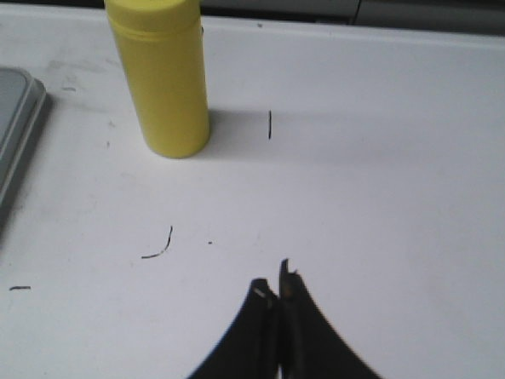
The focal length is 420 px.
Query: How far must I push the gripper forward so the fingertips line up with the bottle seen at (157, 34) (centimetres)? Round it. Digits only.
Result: 20
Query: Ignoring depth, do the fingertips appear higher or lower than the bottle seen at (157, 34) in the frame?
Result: lower
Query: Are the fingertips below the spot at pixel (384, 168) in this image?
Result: yes
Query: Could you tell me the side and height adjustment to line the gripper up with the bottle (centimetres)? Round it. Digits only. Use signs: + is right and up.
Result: [-8, +7]
